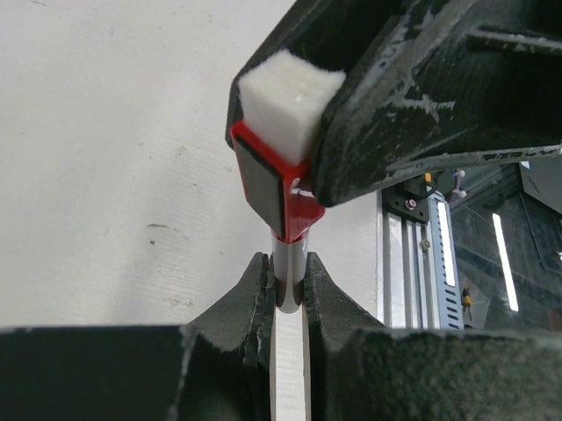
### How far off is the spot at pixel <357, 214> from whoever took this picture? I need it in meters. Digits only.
0.445

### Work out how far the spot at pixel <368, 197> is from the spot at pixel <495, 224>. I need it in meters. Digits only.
0.241

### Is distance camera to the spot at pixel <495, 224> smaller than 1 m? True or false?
True.

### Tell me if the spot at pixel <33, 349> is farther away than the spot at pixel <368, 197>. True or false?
False.

